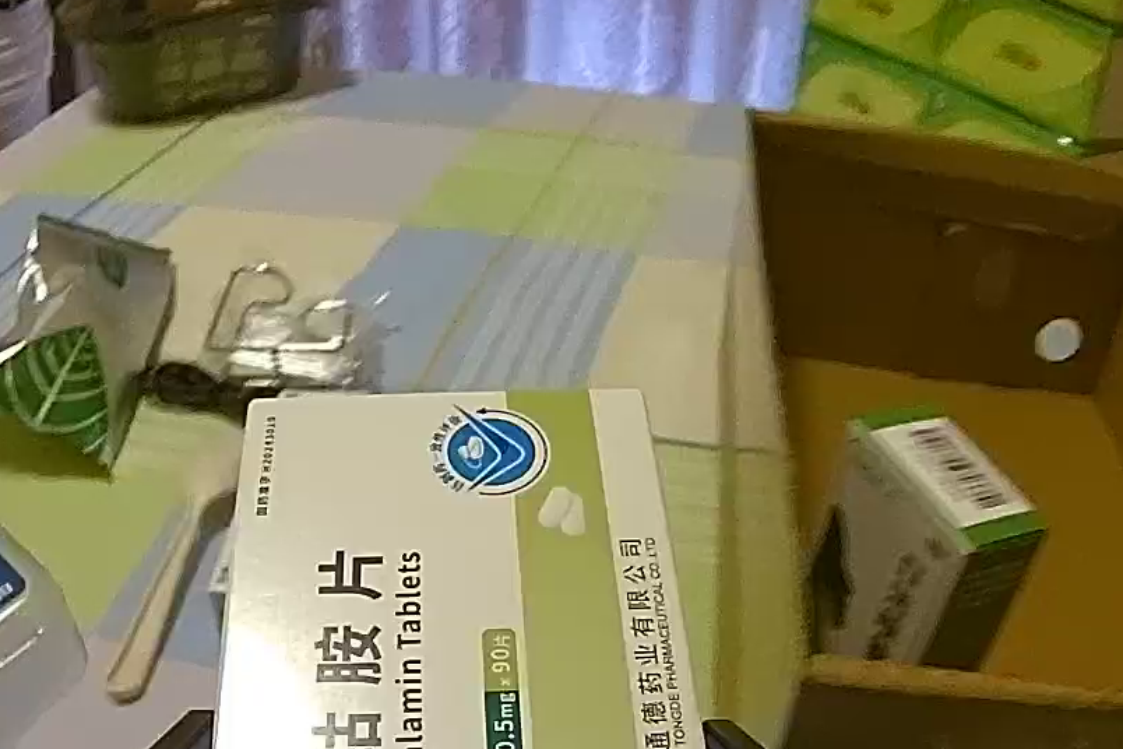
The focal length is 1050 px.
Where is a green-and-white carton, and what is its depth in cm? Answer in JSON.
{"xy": [461, 746], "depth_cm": 13.0}
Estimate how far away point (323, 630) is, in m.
0.140
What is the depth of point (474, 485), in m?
0.155
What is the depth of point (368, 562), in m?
0.147
